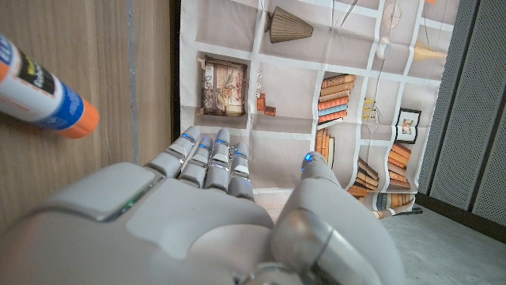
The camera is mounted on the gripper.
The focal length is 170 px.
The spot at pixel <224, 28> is 4.9 in above the table.
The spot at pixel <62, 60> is 0.0 in above the table.
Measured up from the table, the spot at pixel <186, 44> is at 1.5 in.
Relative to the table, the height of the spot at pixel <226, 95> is 5.5 in.
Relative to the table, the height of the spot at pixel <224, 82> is 5.2 in.
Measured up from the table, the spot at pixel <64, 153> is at 0.0 in.
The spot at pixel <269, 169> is 11.2 in above the table.
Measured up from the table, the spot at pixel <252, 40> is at 7.8 in.
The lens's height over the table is 4.3 in.
